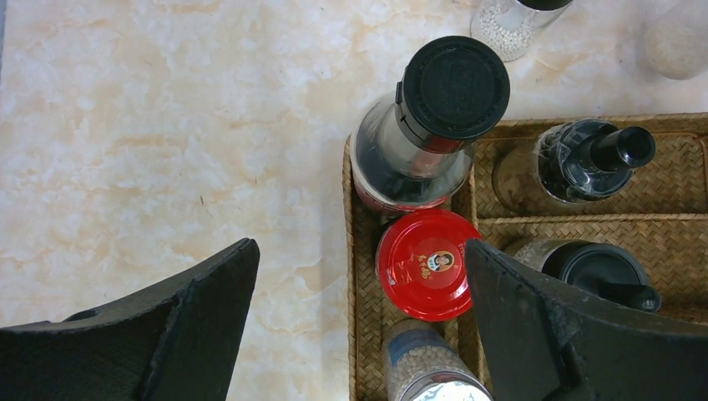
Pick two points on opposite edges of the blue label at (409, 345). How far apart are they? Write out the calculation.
Physical size ≈ 4.1 cm
Edge pixels: (388, 351), (440, 337)
Size in the image = √((440 − 388)² + (351 − 337)²) = 54 px
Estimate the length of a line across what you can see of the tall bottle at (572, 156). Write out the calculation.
Physical size ≈ 5.6 cm
Edge pixels: (564, 125), (584, 202)
Size in the image = √((584 − 564)² + (202 − 125)²) = 80 px
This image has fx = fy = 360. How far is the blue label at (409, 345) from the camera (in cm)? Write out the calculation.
Depth = focal length × physical size ÷ size in the image = 360 × 4.1 ÷ 54 = 27.3 cm
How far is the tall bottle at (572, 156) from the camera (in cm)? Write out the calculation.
Depth = focal length × physical size ÷ size in the image = 360 × 5.6 ÷ 80 = 25.2 cm
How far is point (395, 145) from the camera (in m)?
0.143
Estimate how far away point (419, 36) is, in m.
0.369
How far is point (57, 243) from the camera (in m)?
0.350
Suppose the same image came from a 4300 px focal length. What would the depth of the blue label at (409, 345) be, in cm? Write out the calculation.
Depth = focal length × physical size ÷ size in the image = 4300 × 4.1 ÷ 54 = 326.5 cm
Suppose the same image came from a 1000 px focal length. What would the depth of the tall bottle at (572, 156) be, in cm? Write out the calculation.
Depth = focal length × physical size ÷ size in the image = 1000 × 5.6 ÷ 80 = 70.0 cm
